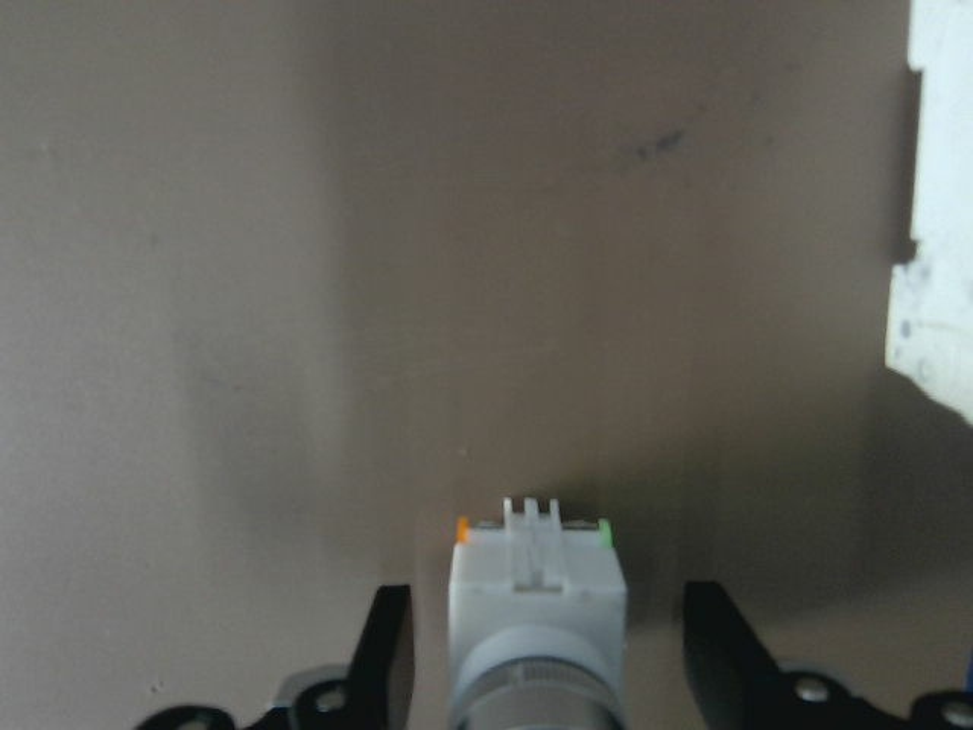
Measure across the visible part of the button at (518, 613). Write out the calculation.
Actual size: about 3.0 cm
Endpoints: (447, 613), (625, 613)
Size in pixels = 625 - 447 = 178 px
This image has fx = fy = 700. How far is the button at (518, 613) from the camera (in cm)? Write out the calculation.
Depth = focal length * actual size / size in pixels = 700 * 3.0 / 178 = 11.8 cm
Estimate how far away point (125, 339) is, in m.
0.142
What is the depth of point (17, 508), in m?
0.151
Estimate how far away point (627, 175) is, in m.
0.134
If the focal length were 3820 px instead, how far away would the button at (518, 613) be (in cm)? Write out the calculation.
Depth = focal length * actual size / size in pixels = 3820 * 3.0 / 178 = 64.4 cm
